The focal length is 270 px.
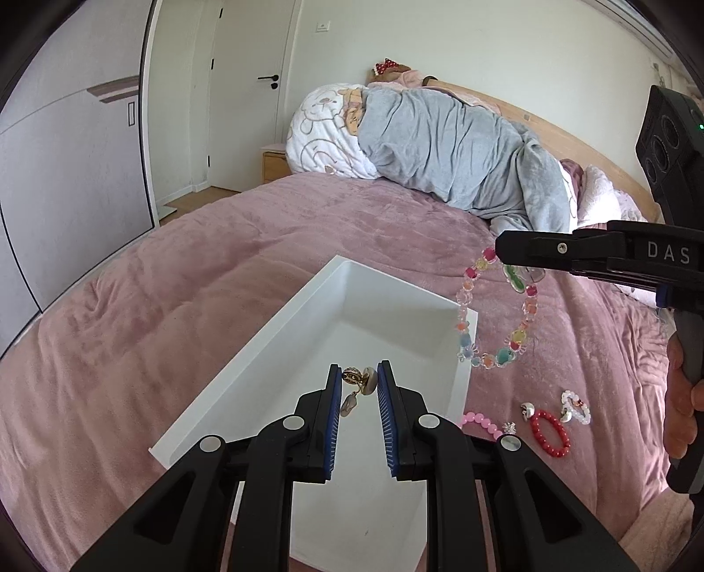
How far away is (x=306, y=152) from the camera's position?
0.83 meters

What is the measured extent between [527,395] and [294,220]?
0.56 m

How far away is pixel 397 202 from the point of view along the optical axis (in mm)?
807

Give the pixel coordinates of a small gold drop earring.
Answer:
[355, 387]

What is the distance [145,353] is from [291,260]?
0.29m

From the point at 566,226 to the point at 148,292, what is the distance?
103.2cm

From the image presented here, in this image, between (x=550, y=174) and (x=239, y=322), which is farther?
(x=550, y=174)

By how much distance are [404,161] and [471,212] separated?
0.30 m

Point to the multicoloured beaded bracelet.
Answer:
[495,317]

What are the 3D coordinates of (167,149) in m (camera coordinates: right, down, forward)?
(-1.523, -1.250, 1.537)

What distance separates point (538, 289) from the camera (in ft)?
1.72

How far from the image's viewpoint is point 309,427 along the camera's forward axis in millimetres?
77

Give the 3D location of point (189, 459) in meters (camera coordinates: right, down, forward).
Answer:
(-0.047, 0.044, 0.056)

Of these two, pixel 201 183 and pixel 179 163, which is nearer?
pixel 179 163

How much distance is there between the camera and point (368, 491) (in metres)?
0.22

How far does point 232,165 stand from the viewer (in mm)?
1936

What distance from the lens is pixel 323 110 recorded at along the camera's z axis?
2.536 ft

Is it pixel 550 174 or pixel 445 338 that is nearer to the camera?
pixel 445 338

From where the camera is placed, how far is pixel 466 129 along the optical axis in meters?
0.74

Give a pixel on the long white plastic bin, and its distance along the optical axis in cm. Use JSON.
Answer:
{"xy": [282, 328], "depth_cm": 23.3}
